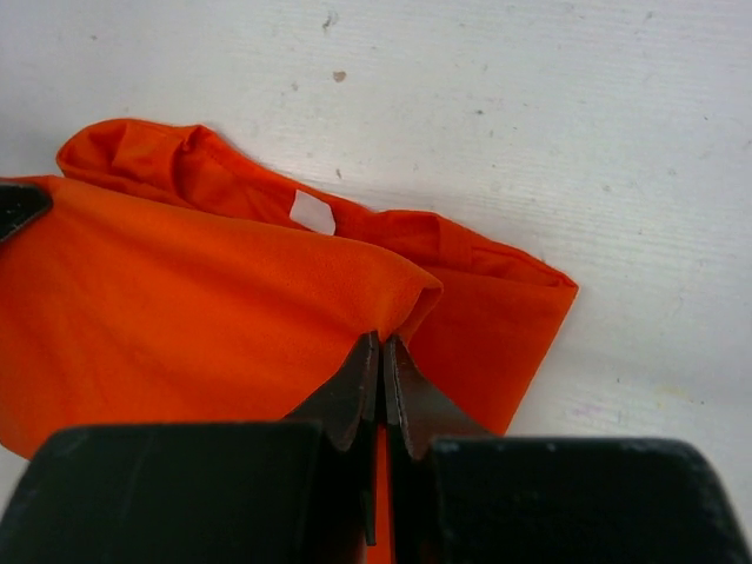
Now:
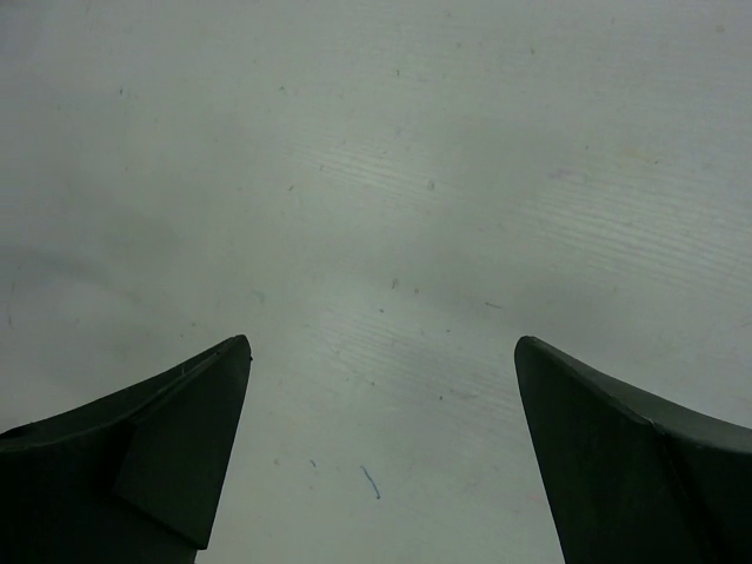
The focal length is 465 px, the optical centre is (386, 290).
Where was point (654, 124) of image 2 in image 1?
[698, 358]
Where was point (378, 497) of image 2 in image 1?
out of view
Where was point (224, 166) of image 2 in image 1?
hidden
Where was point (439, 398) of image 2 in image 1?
out of view
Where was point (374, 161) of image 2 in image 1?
hidden
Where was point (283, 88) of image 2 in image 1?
hidden
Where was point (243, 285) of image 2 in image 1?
hidden
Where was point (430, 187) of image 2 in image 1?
hidden
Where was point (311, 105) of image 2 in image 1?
hidden
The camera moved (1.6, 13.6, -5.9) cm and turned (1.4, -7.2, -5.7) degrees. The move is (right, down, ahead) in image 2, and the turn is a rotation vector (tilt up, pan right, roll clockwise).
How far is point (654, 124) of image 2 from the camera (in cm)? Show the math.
In image 1: (698, 358)
Lens distortion: small
Corrected for the turn = (698, 358) rotated by (-1.4, 7.2, 5.7) degrees = (783, 414)
Disparity in y = 414 - 124 = 290 px
Pixels from centre = 414 - 290 = 124 px
Depth = (focal length · move down - pixels from centre · move ahead) / disparity = (465 · 13.6 - 124 · (-5.9)) / 290 = (6324 - (-731.6)) / 290 = 7055.6 / 290 = 24.3 cm
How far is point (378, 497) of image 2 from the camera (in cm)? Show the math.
In image 1: out of view, so can't triangulate
Estimated depth ≈ 30.8 cm
